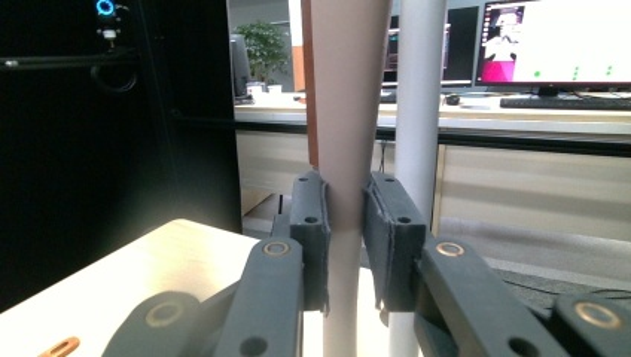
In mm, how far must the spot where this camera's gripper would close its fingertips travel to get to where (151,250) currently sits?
645

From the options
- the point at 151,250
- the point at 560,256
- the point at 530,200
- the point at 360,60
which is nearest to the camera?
the point at 360,60

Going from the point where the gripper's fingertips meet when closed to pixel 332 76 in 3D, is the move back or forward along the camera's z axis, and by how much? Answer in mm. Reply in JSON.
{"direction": "back", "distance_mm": 31}

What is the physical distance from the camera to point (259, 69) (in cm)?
443.9

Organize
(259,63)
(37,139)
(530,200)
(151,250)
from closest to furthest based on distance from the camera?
(151,250)
(37,139)
(530,200)
(259,63)

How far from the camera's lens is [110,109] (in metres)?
1.398

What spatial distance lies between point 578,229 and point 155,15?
1.959 meters

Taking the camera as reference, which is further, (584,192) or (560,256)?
(560,256)

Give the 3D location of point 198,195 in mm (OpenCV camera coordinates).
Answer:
(-578, 90, 1609)

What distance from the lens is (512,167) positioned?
4.301 ft

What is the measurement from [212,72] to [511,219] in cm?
142.4

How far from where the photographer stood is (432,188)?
6.29 inches

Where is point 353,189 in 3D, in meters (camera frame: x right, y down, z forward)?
(0.012, 0.004, 0.101)

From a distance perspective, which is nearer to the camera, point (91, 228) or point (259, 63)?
point (91, 228)

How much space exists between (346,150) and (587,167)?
1503 millimetres

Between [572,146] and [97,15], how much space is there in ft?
5.630

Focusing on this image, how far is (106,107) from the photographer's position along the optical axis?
1380mm

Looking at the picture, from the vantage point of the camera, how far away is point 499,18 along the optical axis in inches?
53.95

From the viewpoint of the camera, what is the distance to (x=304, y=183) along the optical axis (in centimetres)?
10.1

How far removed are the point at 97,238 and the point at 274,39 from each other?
147.09 inches

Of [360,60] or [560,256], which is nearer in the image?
[360,60]

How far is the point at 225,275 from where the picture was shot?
555 mm

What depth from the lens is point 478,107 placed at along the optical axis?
1345 mm

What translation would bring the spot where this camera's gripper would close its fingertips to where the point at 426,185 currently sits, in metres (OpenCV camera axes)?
(0.045, -0.003, 0.044)

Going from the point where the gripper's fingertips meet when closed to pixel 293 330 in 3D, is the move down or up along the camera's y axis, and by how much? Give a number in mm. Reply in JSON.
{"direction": "down", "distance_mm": 17}

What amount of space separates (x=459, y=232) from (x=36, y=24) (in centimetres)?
191.6

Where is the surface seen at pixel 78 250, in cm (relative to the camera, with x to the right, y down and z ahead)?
(-98.9, 30.6, 134.0)
